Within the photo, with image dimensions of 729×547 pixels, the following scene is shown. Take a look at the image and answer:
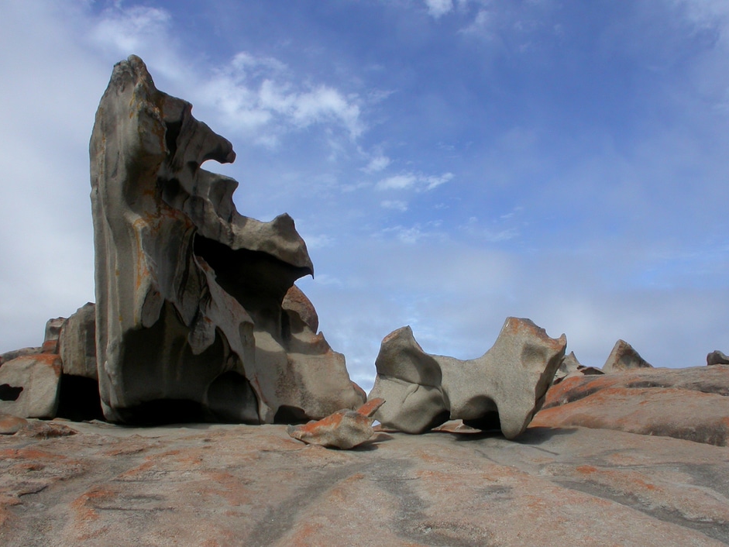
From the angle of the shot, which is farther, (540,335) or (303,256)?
(303,256)

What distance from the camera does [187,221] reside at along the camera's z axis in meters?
5.74

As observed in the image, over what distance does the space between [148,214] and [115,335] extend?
3.19 feet

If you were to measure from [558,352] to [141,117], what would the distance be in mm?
3447

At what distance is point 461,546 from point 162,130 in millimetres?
3961

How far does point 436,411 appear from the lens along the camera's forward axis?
5.60 meters

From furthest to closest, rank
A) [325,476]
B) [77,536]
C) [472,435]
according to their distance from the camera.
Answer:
[472,435] > [325,476] > [77,536]

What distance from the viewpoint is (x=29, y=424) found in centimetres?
461

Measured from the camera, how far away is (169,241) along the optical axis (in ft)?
18.3

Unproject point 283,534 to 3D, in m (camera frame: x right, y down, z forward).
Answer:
(-0.32, 1.03, 2.78)

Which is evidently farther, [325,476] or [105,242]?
[105,242]

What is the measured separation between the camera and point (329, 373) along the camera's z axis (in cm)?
757

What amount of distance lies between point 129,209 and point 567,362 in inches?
300

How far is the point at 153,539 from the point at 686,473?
2.70 m

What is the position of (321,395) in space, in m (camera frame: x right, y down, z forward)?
(-0.45, 1.26, 7.28)

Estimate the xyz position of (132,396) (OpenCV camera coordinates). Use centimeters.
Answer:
(-186, 99, 565)

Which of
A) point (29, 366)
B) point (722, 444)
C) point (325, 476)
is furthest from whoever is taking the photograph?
point (29, 366)

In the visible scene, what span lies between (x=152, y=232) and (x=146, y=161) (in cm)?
53

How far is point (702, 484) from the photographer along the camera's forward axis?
3.49 m

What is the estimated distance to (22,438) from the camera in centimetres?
439

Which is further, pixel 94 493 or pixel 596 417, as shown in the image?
pixel 596 417

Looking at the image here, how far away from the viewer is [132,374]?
18.6 feet

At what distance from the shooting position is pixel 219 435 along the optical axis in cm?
489
